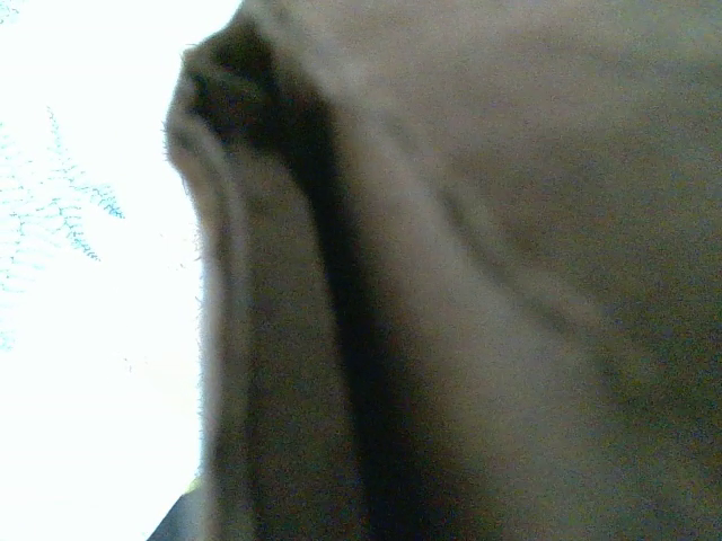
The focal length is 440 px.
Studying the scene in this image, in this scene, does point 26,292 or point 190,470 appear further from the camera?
point 190,470

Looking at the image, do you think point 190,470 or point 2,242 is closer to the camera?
point 2,242

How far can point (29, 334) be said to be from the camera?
164mm

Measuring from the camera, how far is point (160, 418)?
7.13 inches

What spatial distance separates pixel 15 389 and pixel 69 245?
5.7 centimetres

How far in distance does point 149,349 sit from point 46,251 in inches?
2.10

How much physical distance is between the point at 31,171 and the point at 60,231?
0.02 metres

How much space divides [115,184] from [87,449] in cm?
10.6

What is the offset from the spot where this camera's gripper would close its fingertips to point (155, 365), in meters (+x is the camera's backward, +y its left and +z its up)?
(-0.087, 0.088, -0.005)

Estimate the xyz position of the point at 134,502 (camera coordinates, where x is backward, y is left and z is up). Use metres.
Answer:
(-0.178, 0.094, -0.094)

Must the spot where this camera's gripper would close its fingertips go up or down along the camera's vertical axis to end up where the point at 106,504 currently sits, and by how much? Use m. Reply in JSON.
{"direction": "down", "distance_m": 0.059}

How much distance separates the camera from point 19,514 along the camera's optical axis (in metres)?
0.16

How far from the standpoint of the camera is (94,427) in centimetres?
17.2

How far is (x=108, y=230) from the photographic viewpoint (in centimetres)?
17.4

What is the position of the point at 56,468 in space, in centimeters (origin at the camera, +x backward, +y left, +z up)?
(-16.8, 11.9, -7.6)

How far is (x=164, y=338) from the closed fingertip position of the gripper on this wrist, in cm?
12.3

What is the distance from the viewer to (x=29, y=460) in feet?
0.54

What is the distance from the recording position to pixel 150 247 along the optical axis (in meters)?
0.18

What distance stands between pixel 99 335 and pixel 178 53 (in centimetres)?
12.1

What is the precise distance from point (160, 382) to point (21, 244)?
7.4 centimetres

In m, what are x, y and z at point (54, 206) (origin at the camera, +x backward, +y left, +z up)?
(-0.167, 0.119, 0.025)

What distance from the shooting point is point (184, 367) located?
18.5 centimetres

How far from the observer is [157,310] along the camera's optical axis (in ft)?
0.59
